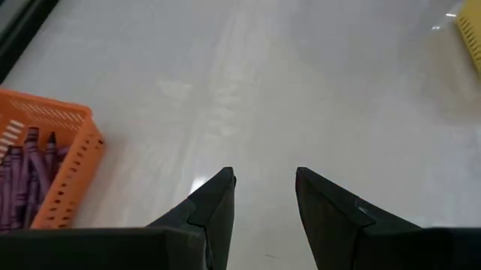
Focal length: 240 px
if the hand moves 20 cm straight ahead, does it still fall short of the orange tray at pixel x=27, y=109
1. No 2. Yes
1
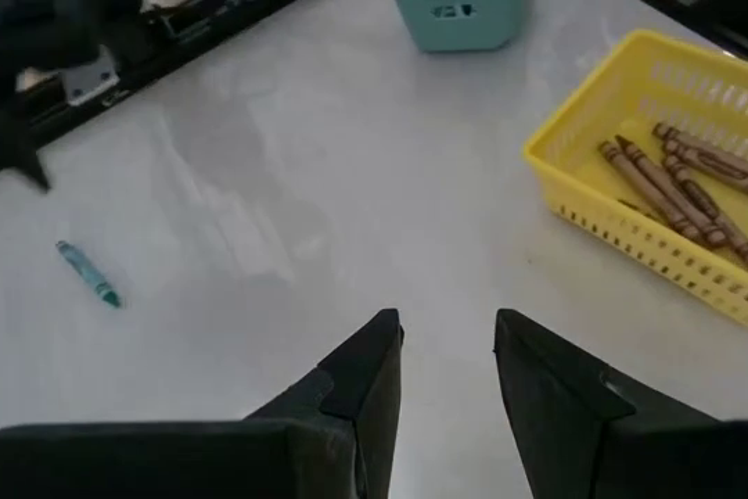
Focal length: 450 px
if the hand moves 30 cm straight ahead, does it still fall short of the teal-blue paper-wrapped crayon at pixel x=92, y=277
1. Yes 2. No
2
